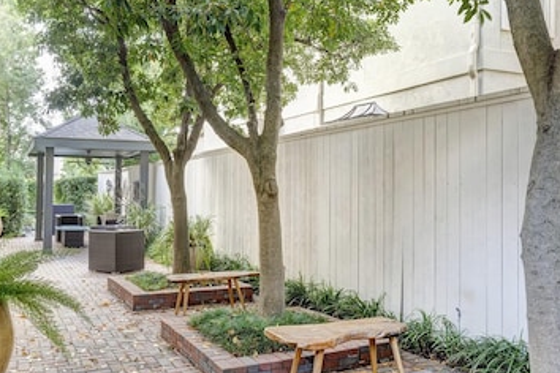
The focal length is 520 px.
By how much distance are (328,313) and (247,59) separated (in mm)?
2910

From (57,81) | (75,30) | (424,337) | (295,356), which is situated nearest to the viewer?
(295,356)

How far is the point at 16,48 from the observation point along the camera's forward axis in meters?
22.1

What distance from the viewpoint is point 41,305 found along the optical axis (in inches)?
131

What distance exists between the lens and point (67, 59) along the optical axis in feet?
24.0

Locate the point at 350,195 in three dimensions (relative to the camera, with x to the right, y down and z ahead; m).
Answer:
(0.74, 0.10, 5.73)

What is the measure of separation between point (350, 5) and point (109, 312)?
4.54 m

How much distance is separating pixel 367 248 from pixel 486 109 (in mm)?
1851

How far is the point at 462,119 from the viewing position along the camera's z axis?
4.58m

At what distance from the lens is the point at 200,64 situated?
6148 millimetres

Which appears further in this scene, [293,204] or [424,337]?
[293,204]

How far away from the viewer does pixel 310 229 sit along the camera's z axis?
20.8ft

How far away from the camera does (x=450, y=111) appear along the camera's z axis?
4678mm

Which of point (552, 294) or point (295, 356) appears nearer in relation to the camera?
point (552, 294)

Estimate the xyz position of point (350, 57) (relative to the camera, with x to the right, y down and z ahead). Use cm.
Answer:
(93, -175, 725)

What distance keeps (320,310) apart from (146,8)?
3639mm

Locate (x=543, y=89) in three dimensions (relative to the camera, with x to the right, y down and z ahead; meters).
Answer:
(1.24, -0.46, 2.63)

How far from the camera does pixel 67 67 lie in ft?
24.9

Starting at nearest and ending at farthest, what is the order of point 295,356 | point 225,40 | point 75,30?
1. point 295,356
2. point 225,40
3. point 75,30

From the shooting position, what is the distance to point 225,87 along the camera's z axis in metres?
7.53

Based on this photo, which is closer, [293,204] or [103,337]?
[103,337]

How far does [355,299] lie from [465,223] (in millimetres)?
1498

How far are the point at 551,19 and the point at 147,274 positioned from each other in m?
7.95
